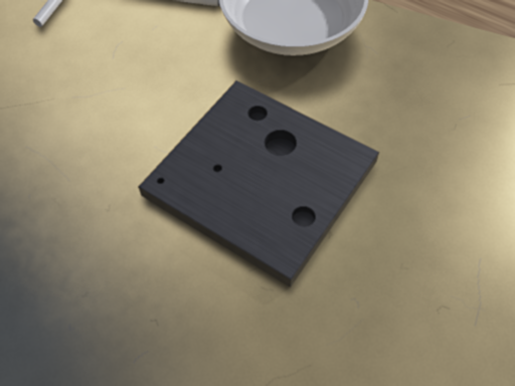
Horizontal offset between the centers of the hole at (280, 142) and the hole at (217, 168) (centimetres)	3.5
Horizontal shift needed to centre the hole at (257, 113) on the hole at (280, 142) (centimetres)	2.3
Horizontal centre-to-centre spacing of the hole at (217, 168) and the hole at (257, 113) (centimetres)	4.1
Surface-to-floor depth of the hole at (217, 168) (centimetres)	0.4
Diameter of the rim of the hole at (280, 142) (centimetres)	1.7
